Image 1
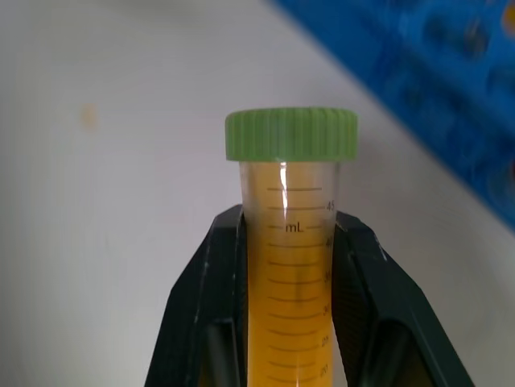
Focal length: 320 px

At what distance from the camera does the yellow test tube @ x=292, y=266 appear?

The distance between the lens and the yellow test tube @ x=292, y=266 is 78 mm.

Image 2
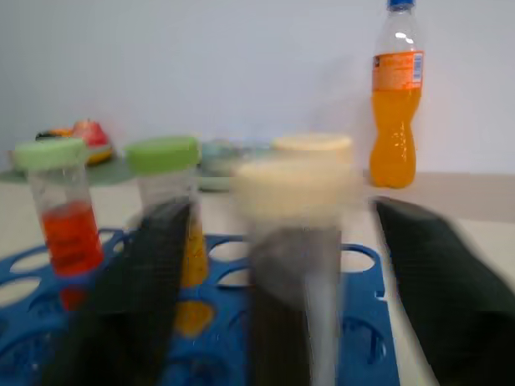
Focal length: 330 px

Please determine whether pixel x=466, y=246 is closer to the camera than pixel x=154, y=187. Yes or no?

yes

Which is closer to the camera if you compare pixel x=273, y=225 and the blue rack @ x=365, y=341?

Of pixel x=273, y=225 and the blue rack @ x=365, y=341, the shallower in depth is pixel x=273, y=225.

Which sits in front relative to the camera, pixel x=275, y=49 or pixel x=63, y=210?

In the depth comparison of pixel x=275, y=49 and pixel x=63, y=210, the closer one is pixel x=63, y=210.

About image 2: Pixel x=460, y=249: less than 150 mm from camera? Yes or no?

yes

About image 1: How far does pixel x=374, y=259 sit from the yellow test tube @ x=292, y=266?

A straight line from the yellow test tube @ x=292, y=266 to pixel x=374, y=259 would be 20 mm long.

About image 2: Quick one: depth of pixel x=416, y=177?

Seen from the camera, pixel x=416, y=177 lies at a depth of 496 mm.

